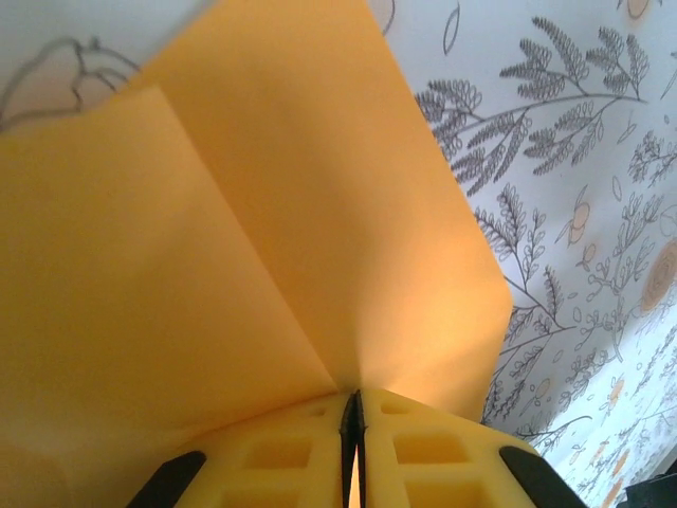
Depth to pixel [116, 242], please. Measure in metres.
About 0.055 metres.
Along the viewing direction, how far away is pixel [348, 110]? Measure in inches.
About 2.7 inches.
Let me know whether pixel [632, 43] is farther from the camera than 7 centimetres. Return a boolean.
True
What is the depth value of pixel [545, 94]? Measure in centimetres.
It's roughly 9.9 centimetres from the lens.
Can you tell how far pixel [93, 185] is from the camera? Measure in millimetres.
About 51 millimetres.
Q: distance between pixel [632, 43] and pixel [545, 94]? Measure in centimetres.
About 4.0 centimetres apart.
